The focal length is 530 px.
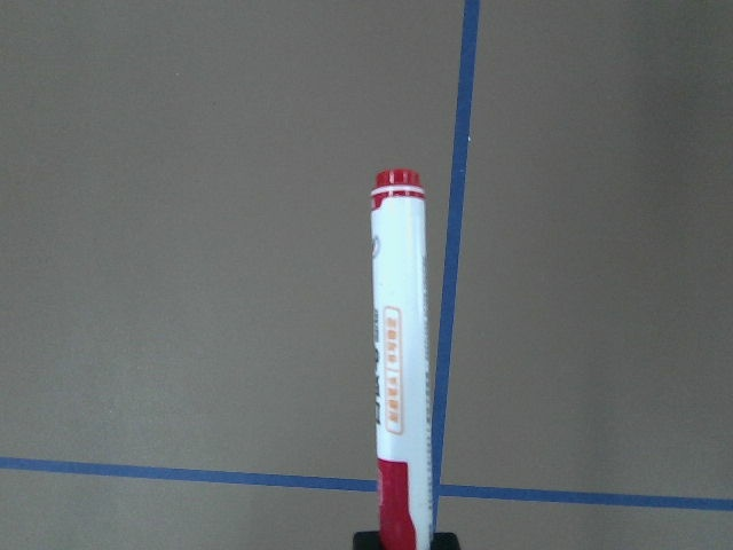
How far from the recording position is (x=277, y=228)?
38.5cm

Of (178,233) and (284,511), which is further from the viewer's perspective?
(284,511)

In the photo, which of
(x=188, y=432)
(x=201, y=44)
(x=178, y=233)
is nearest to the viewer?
(x=201, y=44)

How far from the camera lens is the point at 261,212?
1.256ft

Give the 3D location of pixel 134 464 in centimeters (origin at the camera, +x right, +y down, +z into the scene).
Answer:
(-18.5, 14.9, 42.3)

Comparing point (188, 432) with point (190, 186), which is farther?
point (188, 432)

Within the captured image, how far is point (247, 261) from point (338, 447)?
0.528 feet

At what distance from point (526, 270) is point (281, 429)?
0.728ft

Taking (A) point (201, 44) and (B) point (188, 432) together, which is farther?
(B) point (188, 432)

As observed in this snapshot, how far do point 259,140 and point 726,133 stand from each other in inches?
12.75

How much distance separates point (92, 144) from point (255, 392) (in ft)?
0.706

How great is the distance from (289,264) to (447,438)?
7.15 inches

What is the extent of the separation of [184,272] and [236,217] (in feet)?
0.187

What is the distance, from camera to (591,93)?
14.25 inches

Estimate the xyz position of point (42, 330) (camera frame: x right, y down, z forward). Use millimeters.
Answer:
(-246, 40, 403)

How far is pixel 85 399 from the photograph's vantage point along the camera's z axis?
1.356ft

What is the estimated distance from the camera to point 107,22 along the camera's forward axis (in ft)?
1.181

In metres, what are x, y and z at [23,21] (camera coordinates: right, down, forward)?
(-0.235, -0.175, 0.361)

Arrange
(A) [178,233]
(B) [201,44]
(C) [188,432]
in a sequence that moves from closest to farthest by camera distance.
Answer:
(B) [201,44], (A) [178,233], (C) [188,432]

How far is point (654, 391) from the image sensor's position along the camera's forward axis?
401 mm

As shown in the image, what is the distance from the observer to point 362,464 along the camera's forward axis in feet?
1.376

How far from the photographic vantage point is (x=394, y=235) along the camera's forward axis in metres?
0.135

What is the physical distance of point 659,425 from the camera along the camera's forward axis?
40.7 centimetres
